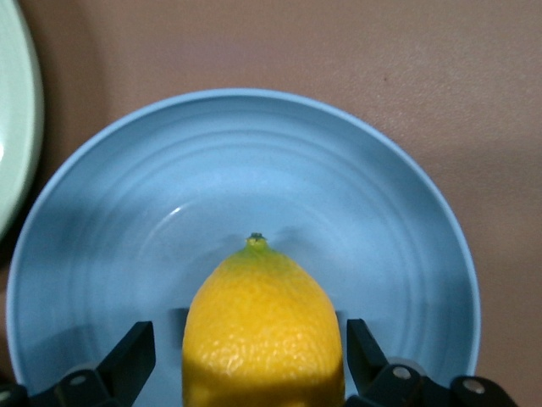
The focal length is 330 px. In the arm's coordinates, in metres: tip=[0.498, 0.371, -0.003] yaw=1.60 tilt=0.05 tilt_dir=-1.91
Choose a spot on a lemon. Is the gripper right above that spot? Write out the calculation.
Lemon: at (262, 338)
Going straight down, the gripper lands at: (251, 324)
Error right in the picture ~ 0.010 m
Error up in the picture ~ 0.025 m (measured in the arm's xy plane; from this camera angle, the point appears below the landing spot)
Picture right, in the arm's axes = (cos(yaw), sin(yaw)) = (cos(1.60), sin(1.60)) = (-0.029, 1.000)
Picture up, in the arm's axes = (-sin(yaw), cos(yaw)) = (-1.000, -0.029)
Move = error right * picture right + error up * picture up = 0.010 * (-0.029, 1.000) + 0.025 * (-1.000, -0.029) = (-0.025, 0.009) m
Target = tip + move = (0.498, 0.371) + (-0.025, 0.009) = (0.473, 0.380) m
Distance to move = sqrt((-0.025)**2 + 0.009**2) = 0.027 m
Lined up (within 0.02 m)? 0.027 >= 0.02, so no
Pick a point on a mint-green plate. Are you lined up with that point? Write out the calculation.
Mint-green plate: at (21, 97)
Going straight down, the gripper lands at: (251, 324)
Error right in the picture ~ -0.091 m
Error up in the picture ~ 0.108 m
Picture right, in the arm's axes = (cos(yaw), sin(yaw)) = (cos(1.60), sin(1.60)) = (-0.029, 1.000)
Picture up, in the arm's axes = (-sin(yaw), cos(yaw)) = (-1.000, -0.029)
Move = error right * picture right + error up * picture up = -0.091 * (-0.029, 1.000) + 0.108 * (-1.000, -0.029) = (-0.105, -0.094) m
Target = tip + move = (0.498, 0.371) + (-0.105, -0.094) = (0.393, 0.277) m
Distance to move = sqrt((-0.105)**2 + (-0.094)**2) = 0.141 m
Lined up (within 0.02 m)? 0.141 >= 0.02, so no
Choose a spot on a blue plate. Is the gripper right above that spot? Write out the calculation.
Blue plate: at (166, 191)
Going straight down, the gripper lands at: (251, 324)
Error right in the picture ~ -0.036 m
Error up in the picture ~ 0.068 m
Picture right, in the arm's axes = (cos(yaw), sin(yaw)) = (cos(1.60), sin(1.60)) = (-0.029, 1.000)
Picture up, in the arm's axes = (-sin(yaw), cos(yaw)) = (-1.000, -0.029)
Move = error right * picture right + error up * picture up = -0.036 * (-0.029, 1.000) + 0.068 * (-1.000, -0.029) = (-0.067, -0.038) m
Target = tip + move = (0.498, 0.371) + (-0.067, -0.038) = (0.431, 0.333) m
Distance to move = sqrt((-0.067)**2 + (-0.038)**2) = 0.077 m
Lined up (within 0.02 m)? 0.077 >= 0.02, so no
